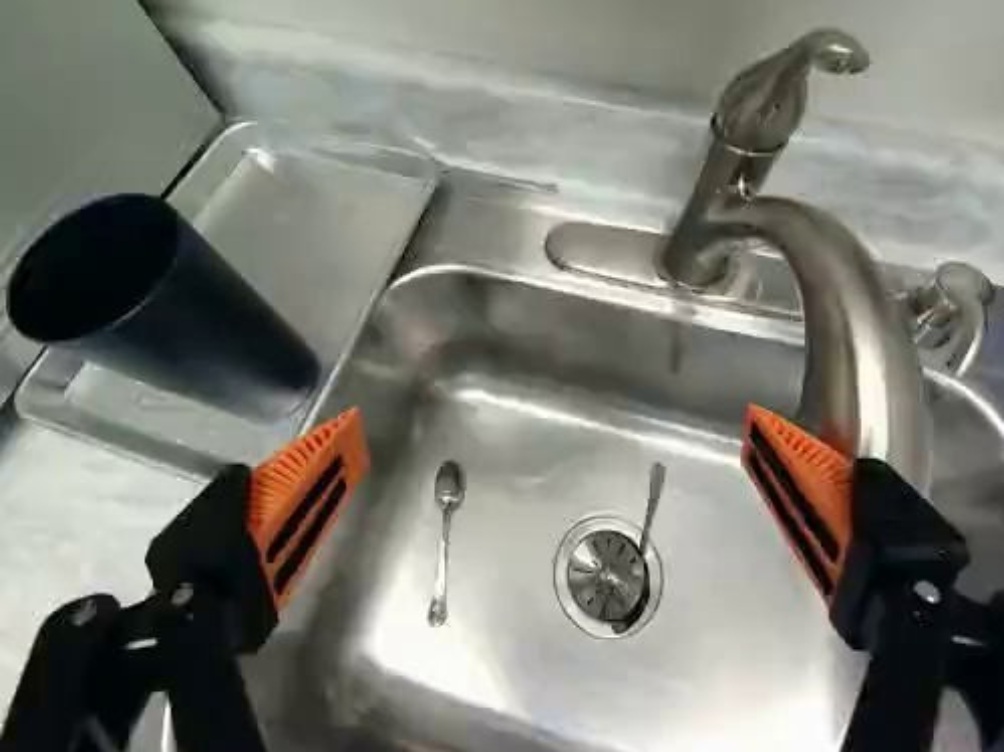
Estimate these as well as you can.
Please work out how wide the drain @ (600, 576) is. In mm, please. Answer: 112mm
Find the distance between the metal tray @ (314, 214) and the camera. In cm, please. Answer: 46.9cm
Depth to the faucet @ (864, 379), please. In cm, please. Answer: 17.4cm
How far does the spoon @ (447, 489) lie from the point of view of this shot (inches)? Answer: 21.0in
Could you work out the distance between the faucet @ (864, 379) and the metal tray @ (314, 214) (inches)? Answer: 18.4in
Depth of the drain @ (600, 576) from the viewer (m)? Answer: 0.499m
